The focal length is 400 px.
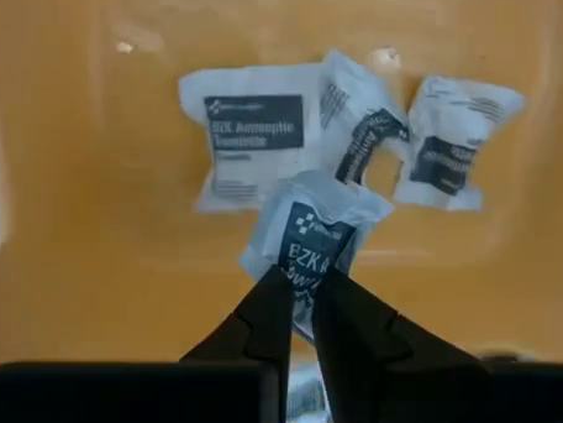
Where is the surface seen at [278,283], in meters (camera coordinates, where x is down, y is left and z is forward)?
(0.016, 0.001, 0.090)

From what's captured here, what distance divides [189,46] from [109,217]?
7.1cm

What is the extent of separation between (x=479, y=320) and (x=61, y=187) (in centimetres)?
16.9

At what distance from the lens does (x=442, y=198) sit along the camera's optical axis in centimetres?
17.4

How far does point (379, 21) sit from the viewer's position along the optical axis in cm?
14.7

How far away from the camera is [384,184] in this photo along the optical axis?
0.169m

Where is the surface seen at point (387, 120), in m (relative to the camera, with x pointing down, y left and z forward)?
(-0.035, -0.040, 0.155)

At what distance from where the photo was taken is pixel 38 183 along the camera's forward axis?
0.144 metres

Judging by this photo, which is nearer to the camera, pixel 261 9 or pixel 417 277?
pixel 261 9

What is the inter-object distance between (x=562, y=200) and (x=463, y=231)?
3.9 cm

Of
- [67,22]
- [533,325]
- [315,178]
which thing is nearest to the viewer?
[315,178]

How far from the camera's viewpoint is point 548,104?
16.7 centimetres

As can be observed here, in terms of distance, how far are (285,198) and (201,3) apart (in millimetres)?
81

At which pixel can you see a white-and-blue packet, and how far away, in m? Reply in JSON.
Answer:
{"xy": [310, 238], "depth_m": 0.103}

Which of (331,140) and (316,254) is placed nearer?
(316,254)

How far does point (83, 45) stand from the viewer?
0.131m

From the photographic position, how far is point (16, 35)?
0.419 ft

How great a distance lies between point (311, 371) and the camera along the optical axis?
19.8 centimetres
